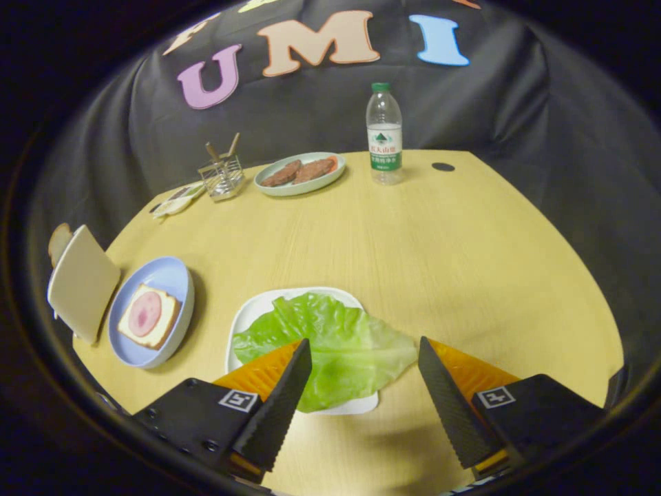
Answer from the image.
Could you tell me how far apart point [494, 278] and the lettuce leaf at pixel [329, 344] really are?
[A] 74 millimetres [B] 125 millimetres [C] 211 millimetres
[C]
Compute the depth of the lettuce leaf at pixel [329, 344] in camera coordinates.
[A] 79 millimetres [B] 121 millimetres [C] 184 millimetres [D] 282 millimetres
[C]
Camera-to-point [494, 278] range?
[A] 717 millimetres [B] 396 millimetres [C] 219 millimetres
[C]
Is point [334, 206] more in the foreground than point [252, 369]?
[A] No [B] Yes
[A]
